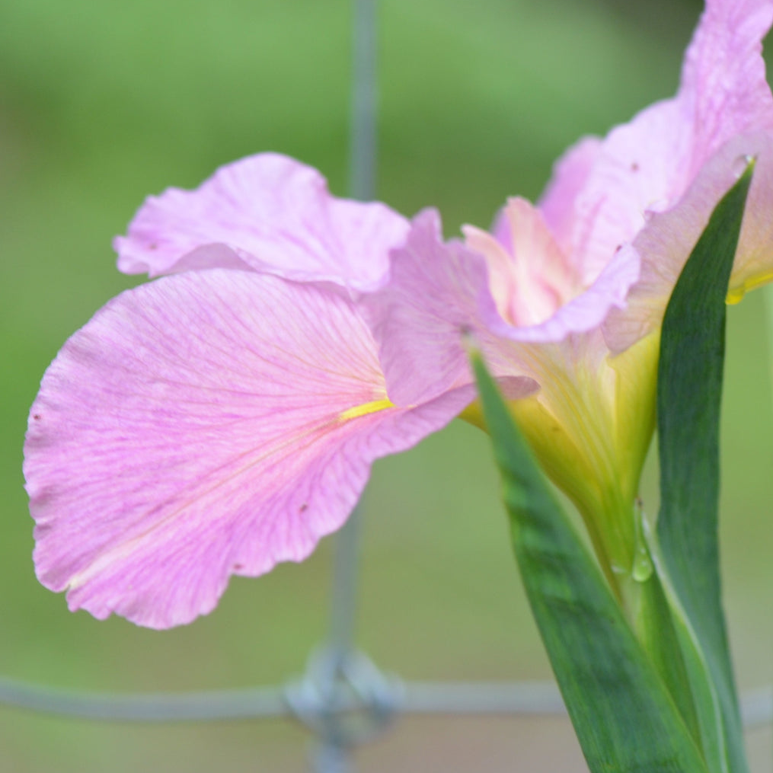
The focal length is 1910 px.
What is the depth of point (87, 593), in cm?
24.7
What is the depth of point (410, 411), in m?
0.25
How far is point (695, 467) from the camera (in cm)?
26.6
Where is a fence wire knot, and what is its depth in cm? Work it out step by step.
Pixel: (343, 697)
Opposite edges: (284, 689), (400, 706)
Size in the image = sqrt((400 - 284)^2 + (706 - 689)^2) = 117 px
Actual size ≈ 2.5 cm
Depth = focal length * actual size / size in the image = 1910 * 2.5 / 117 = 40.8 cm
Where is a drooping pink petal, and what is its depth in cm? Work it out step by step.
Pixel: (206, 439)
Opposite edges: (34, 554), (371, 336)
Size in the image = sqrt((371 - 34)^2 + (554 - 336)^2) = 401 px
Actual size ≈ 5.3 cm
Depth = focal length * actual size / size in the image = 1910 * 5.3 / 401 = 25.2 cm
